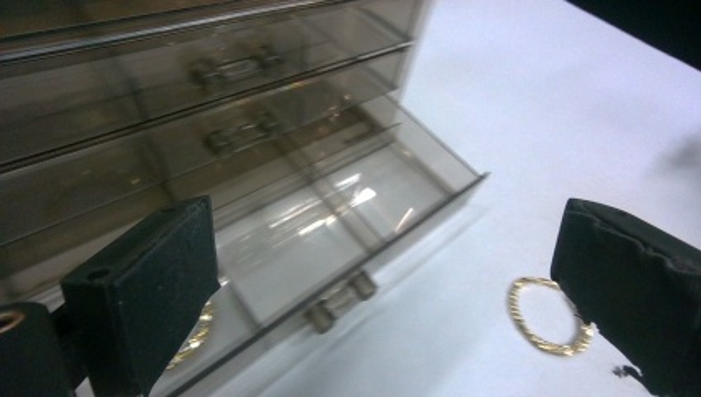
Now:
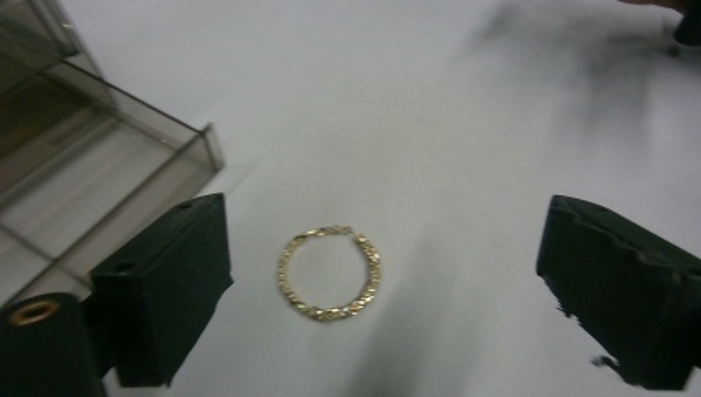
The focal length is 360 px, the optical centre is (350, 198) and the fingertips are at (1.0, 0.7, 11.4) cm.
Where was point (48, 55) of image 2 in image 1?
[378, 90]
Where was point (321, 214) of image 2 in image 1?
[540, 267]
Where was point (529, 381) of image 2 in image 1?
out of view
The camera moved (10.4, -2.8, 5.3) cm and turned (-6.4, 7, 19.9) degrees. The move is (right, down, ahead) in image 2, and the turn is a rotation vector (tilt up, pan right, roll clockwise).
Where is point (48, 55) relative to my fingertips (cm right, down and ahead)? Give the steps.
Match in image 1: (378, 90)
Lens distortion: small
Without the rotation = (378, 90) rotated by (6.4, -7, -19.9) degrees = (288, 49)
Disparity in x = 288 − 48 = 240 px
Pixels from centre = 288 − 350 = -62 px
Depth = (focal length × move right − pixels from centre × move ahead) ÷ disparity = (360 × 10.4 − (-62) × 5.3) ÷ 240 = (3744 − (-328.6)) ÷ 240 = 4072.6 ÷ 240 = 17.0 cm
Right of the camera ≈ -14.4 cm
Down from the camera ≈ -6.9 cm
From the fingertips = (right, down, depth) − fingertips = (-14.4, -6.9, 17.0) − (1.0, 0.7, 11.4) = (-15.4, -7.6, 5.6) cm
Between the fingers? no
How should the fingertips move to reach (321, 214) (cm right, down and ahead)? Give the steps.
Match in image 1: (540, 267)
Lens distortion: small
Without the rotation = (540, 267) rotated by (6.4, -7, -19.9) degrees = (491, 167)
Disparity in x = 491 − 321 = 170 px
Pixels from centre = 491 − 350 = 141 px
Depth = (focal length × move right − pixels from centre × move ahead) ÷ disparity = (360 × 10.4 − 141 × 5.3) ÷ 170 = (3744 − 747.3) ÷ 170 = 2996.7 ÷ 170 = 17.6 cm
Right of the camera = (x − centre x) × depth ÷ focal length = (321 − 350) × 17.6 ÷ 360 = -1.4 cm
Down from the camera = (y − centre y) × depth ÷ focal length = (214 − 198) × 17.6 ÷ 360 = 0.8 cm
From the fingertips = (right, down, depth) − fingertips = (-1.4, 0.8, 17.6) − (1.0, 0.7, 11.4) = (-2.4, 0.1, 6.2) cm
Between the fingers? no
